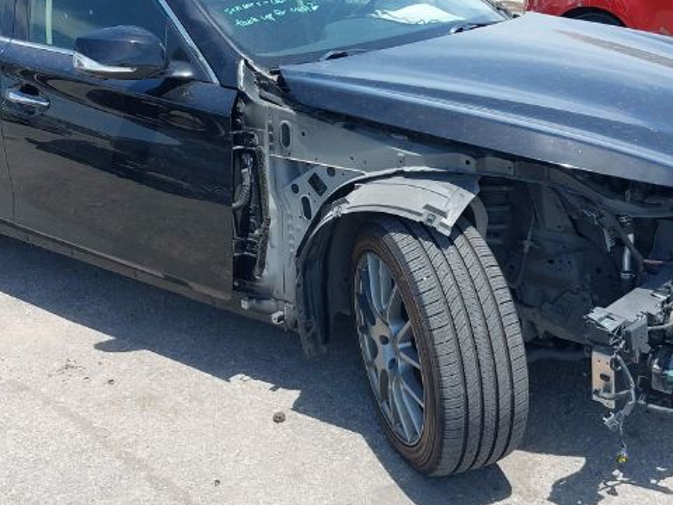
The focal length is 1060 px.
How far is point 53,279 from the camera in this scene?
5135 millimetres

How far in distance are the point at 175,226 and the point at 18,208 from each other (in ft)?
3.44

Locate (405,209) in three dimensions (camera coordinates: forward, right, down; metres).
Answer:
(3.18, 0.21, -0.13)

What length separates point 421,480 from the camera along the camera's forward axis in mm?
3427

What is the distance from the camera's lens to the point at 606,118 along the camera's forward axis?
3208mm

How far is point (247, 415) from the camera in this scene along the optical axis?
3.85 metres

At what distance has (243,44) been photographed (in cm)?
378

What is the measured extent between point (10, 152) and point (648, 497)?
2889 millimetres

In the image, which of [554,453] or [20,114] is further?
[20,114]

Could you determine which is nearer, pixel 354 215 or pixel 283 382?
pixel 354 215

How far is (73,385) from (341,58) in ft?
5.32

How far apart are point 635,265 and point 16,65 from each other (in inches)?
105

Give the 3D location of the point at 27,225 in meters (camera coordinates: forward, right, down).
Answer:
(4.61, -1.35, -0.12)

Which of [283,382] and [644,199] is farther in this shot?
[283,382]

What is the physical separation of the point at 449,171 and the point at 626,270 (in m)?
0.59

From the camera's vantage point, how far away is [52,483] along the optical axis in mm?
3492

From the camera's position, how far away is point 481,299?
3.14 m

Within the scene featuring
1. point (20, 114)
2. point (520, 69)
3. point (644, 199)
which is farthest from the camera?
point (20, 114)

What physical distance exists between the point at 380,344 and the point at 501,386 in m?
0.49

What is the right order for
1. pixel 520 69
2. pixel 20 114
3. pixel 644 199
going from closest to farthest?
1. pixel 644 199
2. pixel 520 69
3. pixel 20 114

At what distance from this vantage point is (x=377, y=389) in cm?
354

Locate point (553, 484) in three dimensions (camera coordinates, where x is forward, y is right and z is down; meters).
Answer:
(3.38, 0.67, 0.72)

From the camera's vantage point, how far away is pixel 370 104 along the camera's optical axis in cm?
335
